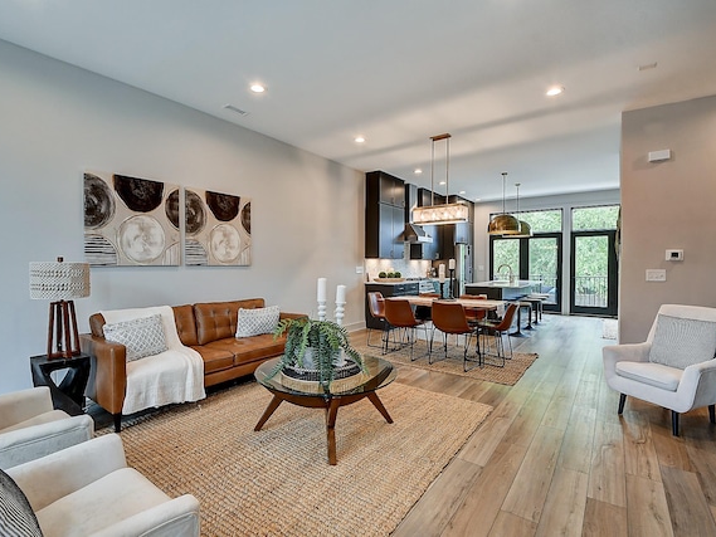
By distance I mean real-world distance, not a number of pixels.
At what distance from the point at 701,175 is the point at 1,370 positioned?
22.8 ft

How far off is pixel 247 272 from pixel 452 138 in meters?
3.50

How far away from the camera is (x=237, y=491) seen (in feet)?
6.81

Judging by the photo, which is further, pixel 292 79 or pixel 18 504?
pixel 292 79

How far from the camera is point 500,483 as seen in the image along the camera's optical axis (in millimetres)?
2207

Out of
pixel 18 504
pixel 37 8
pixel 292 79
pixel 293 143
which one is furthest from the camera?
pixel 293 143

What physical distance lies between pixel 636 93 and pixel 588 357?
3351 millimetres

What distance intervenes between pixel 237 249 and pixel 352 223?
2.77m

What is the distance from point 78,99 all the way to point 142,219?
3.96 feet

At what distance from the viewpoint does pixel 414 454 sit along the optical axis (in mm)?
2500

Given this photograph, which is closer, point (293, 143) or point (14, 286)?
point (14, 286)

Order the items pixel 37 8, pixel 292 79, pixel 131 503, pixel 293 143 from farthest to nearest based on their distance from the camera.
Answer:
pixel 293 143
pixel 292 79
pixel 37 8
pixel 131 503

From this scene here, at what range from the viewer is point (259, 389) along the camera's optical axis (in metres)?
3.71

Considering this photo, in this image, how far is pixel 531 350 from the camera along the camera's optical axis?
5576 millimetres

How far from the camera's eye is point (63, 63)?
125 inches

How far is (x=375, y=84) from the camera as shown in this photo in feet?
12.0

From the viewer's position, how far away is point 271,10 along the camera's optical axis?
2549 millimetres

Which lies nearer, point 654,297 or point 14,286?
point 14,286

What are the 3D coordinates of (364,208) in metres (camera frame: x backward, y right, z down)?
(-7.23, 0.11, -1.22)

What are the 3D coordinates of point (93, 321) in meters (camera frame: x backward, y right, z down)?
(-3.17, -2.42, 0.48)

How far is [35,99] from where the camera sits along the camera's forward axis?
3016 mm

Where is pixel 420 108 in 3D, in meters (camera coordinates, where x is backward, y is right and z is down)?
(-4.24, 0.73, -1.88)

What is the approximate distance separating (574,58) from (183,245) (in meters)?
4.33
